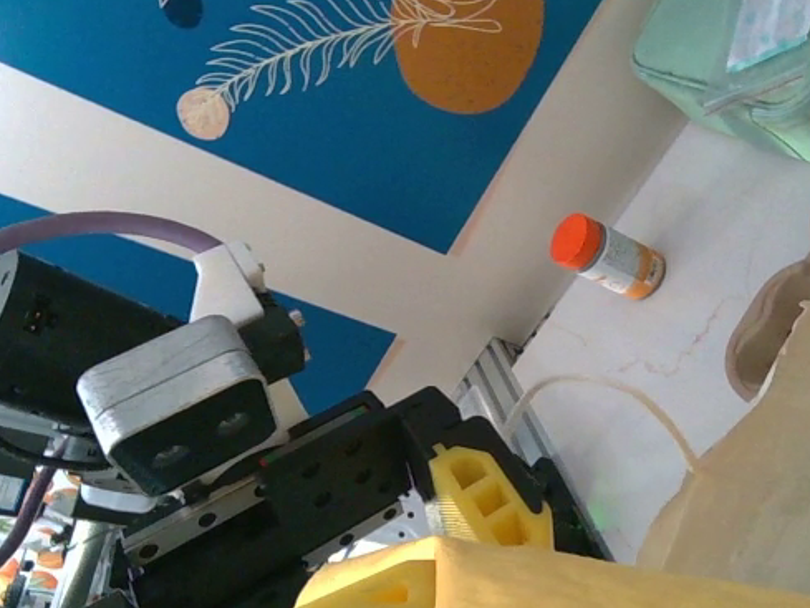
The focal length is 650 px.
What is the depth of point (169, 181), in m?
0.660
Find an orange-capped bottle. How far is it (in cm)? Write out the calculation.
Pixel: (593, 250)
Opposite edges: (557, 232), (659, 283)
Span in the image = √((659 − 557)² + (283 − 232)²) = 114 px
Real span ≈ 11.6 cm
Depth = focal length × real span / span in the image = 650 × 11.6 / 114 = 66.1 cm
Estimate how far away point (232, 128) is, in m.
0.645
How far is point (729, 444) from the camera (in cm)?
24.8
